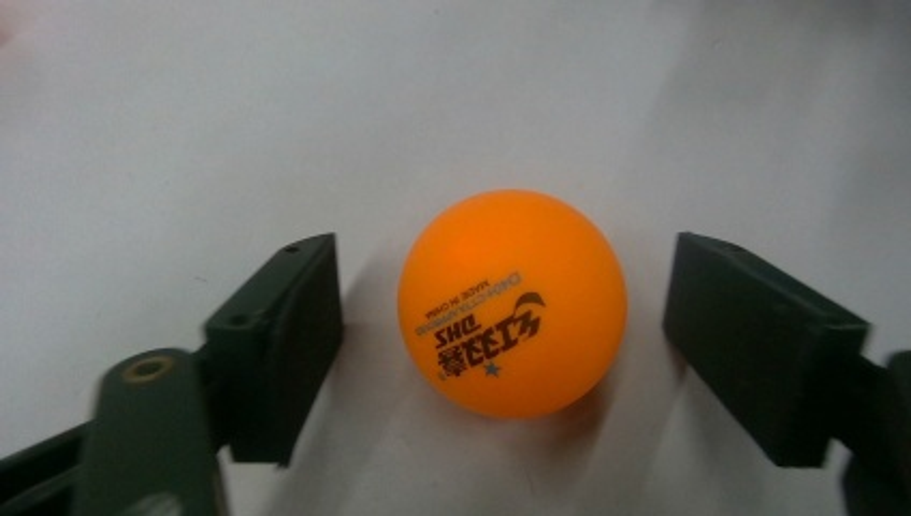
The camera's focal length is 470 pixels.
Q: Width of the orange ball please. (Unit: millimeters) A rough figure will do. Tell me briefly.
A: Something like 36 mm.
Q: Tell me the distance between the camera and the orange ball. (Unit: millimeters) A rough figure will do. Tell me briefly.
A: It's about 64 mm away.
